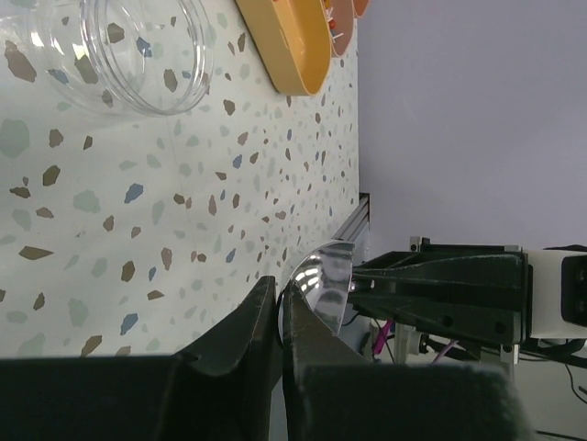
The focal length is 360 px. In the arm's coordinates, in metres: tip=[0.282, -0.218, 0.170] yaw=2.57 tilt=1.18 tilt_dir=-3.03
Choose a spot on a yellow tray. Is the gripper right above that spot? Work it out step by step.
Yellow tray: at (303, 36)
Spot straight below the gripper: (53, 234)
Error right in the picture ≈ 0.325 m
Error up in the picture ≈ 0.192 m
Picture right, in the arm's axes = (cos(yaw), sin(yaw)) = (cos(2.57), sin(2.57)) = (-0.841, 0.541)
Picture up, in the arm's axes = (-sin(yaw), cos(yaw)) = (-0.541, -0.841)
Move = error right × picture right + error up × picture up = 0.325 × (-0.841, 0.541) + 0.192 × (-0.541, -0.841) = (-0.377, 0.014) m
Goal = tip + move = (0.282, -0.218) + (-0.377, 0.014) = (-0.095, -0.204) m
Length of the move = √((-0.377)² + 0.014²) = 0.377 m
Lined up (within 0.02 m)? 0.377 ≥ 0.02, so no
